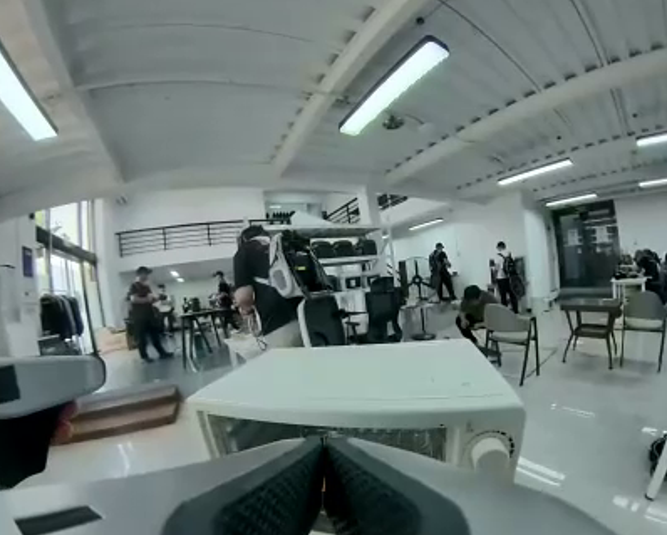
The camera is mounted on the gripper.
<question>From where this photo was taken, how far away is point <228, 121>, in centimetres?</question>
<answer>232.8 cm</answer>
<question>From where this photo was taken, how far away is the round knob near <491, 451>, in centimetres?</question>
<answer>17.6 cm</answer>
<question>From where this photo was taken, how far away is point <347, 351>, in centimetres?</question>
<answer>44.7 cm</answer>
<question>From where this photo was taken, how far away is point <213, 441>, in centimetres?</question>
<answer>29.1 cm</answer>
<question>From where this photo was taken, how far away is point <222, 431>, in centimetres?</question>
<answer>30.8 cm</answer>
